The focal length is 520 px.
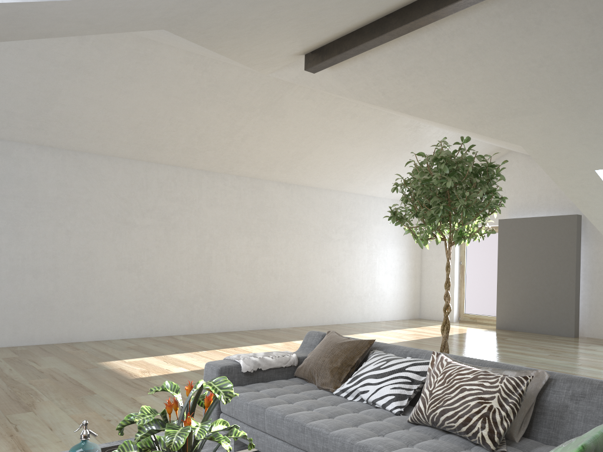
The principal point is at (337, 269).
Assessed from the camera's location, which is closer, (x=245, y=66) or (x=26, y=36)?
(x=26, y=36)

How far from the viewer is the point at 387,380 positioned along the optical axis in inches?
111

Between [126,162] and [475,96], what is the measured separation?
5232mm

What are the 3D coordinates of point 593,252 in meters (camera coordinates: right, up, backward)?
(4.67, 0.30, -9.56)

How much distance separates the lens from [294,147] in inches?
346

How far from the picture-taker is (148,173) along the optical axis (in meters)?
8.24

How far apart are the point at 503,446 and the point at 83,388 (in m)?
4.01

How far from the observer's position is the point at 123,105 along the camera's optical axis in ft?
22.4

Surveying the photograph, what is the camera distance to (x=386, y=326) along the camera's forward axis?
10.7 m

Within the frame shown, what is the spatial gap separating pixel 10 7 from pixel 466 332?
8.71 metres

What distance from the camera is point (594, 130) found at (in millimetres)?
5928

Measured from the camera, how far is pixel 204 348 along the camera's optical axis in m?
7.32

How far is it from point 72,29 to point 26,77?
12.0 ft

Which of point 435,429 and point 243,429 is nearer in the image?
point 435,429

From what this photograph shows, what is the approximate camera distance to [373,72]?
615 centimetres

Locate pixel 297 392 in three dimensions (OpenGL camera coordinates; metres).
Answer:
(-0.25, -0.75, -3.17)

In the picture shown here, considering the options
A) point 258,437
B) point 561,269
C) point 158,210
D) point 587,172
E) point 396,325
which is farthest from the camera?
point 396,325

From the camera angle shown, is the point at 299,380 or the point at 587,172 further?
the point at 587,172

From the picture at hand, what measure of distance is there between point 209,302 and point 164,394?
14.4 ft

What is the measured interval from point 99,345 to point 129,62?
3802 mm

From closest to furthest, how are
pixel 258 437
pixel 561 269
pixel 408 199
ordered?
1. pixel 258 437
2. pixel 408 199
3. pixel 561 269

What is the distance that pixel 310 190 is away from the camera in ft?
34.0

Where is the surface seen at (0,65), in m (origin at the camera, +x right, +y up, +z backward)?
(-3.71, 2.25, -5.76)
